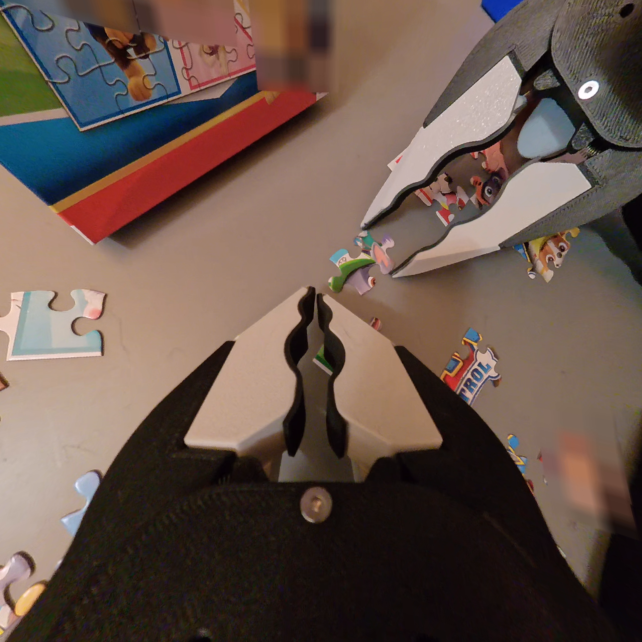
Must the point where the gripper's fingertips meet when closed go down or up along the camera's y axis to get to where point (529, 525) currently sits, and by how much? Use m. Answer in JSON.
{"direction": "down", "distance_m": 0.053}

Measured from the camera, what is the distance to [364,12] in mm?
231

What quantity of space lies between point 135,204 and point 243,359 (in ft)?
0.354

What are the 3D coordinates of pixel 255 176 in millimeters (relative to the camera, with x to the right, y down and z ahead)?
(-43, -95, 178)

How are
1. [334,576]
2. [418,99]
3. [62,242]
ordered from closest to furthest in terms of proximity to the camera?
[334,576]
[62,242]
[418,99]

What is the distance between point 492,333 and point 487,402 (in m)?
0.052

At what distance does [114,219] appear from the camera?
13.2 cm

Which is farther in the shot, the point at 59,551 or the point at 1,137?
the point at 59,551

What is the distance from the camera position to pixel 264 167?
18.1cm

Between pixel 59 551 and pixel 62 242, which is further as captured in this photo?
pixel 62 242

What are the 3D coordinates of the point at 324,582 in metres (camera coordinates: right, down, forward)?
(0.001, 0.040, 0.041)

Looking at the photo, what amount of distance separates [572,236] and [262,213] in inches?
11.11

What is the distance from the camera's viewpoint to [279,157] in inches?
7.28

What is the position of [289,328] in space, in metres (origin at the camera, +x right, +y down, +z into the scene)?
(-0.012, 0.003, 0.104)

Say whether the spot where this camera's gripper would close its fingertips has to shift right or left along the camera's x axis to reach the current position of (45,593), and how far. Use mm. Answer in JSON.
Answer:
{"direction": "left", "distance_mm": 44}

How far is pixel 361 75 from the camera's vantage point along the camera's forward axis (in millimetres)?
218

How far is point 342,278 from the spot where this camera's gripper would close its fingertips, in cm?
3.5

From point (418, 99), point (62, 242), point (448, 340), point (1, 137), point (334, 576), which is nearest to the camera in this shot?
point (334, 576)

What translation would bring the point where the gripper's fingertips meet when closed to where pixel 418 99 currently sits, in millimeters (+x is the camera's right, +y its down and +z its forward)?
(83, -174, 77)

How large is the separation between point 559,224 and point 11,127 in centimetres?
22.3

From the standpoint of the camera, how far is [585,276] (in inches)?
9.70

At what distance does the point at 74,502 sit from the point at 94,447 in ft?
0.077

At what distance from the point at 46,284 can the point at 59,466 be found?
0.291 ft

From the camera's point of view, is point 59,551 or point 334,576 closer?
point 334,576

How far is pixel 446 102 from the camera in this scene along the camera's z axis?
13.6cm

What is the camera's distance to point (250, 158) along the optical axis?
179 mm

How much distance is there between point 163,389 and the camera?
0.466ft
